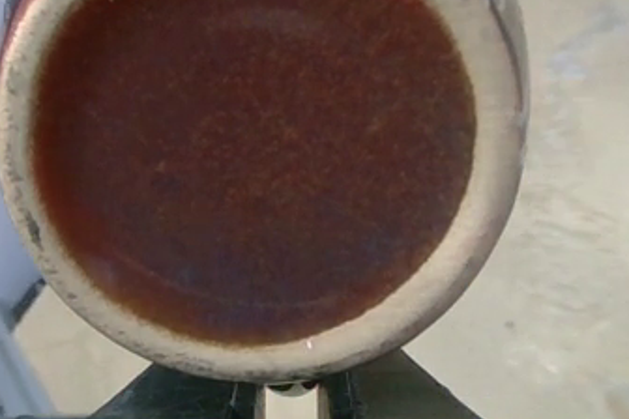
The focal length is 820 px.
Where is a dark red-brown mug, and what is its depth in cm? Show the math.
Position in the image: (257, 137)
Edge pixels: (1, 61), (525, 113)
Span in the image = √((525 − 1)² + (113 − 61)²) = 527 px
Physical span ≈ 4.8 cm
Depth = focal length × physical span / span in the image = 820 × 4.8 / 527 = 7.5 cm
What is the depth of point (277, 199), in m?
0.077
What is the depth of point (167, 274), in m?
0.079
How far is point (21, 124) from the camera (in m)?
0.075
